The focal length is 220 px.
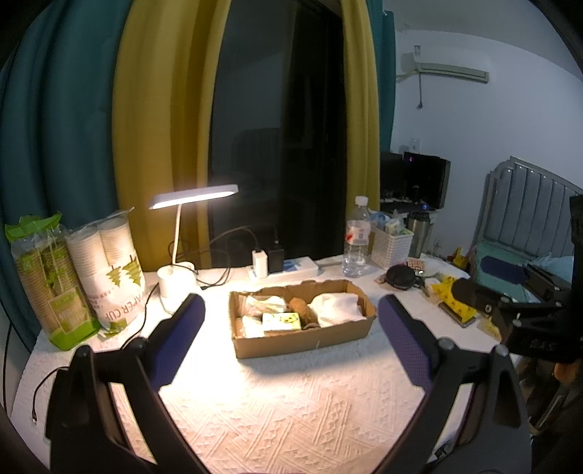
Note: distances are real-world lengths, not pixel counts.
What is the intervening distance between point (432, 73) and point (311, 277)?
7.926 ft

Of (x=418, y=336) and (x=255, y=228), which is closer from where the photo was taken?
(x=418, y=336)

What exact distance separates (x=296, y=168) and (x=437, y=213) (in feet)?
5.52

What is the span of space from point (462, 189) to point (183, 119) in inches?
89.82

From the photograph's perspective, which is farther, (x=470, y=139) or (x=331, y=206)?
(x=470, y=139)

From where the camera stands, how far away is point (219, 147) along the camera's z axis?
0.80 metres

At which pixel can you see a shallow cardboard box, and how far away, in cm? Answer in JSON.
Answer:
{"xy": [302, 344], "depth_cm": 34.9}

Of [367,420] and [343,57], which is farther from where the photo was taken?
[343,57]

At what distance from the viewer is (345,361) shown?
34.2 cm

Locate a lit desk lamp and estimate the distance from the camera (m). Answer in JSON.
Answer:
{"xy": [193, 197], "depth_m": 0.312}

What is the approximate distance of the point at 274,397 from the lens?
0.895 feet

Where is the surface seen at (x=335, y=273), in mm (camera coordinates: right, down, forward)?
(133, 110, 630)

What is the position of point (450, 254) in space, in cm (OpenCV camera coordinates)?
(169.3, 20.5, 189.0)

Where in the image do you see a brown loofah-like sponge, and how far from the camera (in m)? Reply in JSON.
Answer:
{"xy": [302, 310], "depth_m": 0.391}

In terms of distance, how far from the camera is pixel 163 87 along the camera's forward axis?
0.41 m

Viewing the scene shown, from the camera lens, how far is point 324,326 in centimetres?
37.2

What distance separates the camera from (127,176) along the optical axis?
45.1 cm

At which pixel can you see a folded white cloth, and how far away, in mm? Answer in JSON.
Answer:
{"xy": [336, 309], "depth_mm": 375}

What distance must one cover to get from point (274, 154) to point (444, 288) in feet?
2.83

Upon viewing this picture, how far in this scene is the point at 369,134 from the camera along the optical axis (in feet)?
3.50

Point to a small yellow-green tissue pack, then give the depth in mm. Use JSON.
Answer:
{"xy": [282, 320], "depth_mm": 365}

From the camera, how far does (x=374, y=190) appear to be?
1.20m
